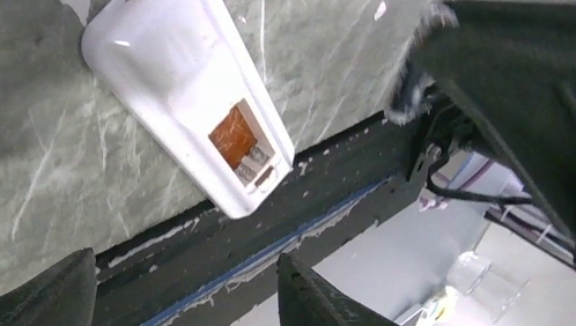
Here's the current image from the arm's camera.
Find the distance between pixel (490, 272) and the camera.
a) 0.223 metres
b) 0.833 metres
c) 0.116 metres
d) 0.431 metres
b) 0.833 metres
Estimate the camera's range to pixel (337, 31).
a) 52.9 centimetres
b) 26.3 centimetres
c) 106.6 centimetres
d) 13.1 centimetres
b) 26.3 centimetres
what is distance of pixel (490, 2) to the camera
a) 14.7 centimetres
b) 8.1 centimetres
a) 14.7 centimetres
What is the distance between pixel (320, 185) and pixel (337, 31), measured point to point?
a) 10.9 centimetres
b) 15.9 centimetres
a) 10.9 centimetres
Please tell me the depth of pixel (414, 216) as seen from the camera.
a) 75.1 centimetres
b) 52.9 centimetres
b) 52.9 centimetres
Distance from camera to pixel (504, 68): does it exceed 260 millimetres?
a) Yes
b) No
b) No
